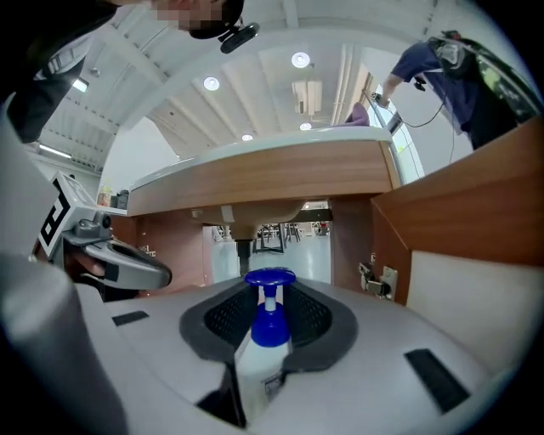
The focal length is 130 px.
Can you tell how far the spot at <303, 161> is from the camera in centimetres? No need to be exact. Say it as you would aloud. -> Fifteen centimetres.
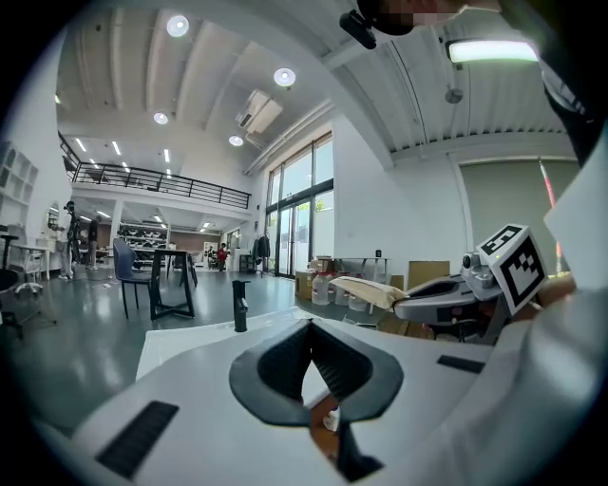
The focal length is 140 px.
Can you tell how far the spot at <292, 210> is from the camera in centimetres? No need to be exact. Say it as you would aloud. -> Four hundred forty-six centimetres.
